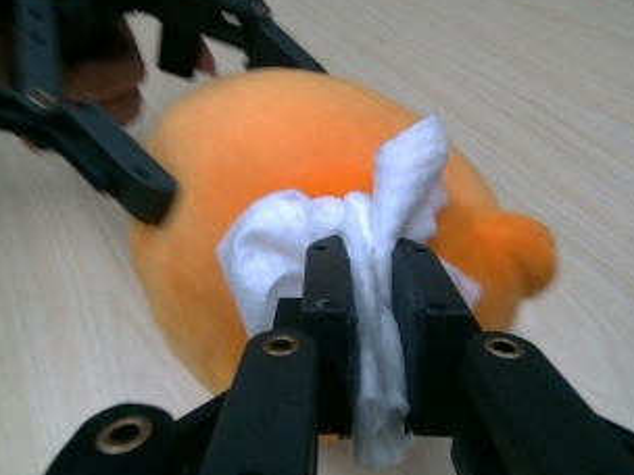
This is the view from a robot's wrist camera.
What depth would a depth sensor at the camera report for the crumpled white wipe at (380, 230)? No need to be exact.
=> 10 centimeters or so.
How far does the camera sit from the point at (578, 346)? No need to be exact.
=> Somewhere near 20 centimeters.
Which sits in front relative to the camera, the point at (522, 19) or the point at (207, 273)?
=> The closer one is the point at (207, 273).
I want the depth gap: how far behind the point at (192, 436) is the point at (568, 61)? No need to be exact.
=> It's 29 centimeters farther away.
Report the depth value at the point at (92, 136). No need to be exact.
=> Around 13 centimeters.
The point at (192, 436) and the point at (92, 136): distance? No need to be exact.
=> I get 10 centimeters.
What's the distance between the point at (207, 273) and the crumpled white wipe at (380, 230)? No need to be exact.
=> Around 4 centimeters.
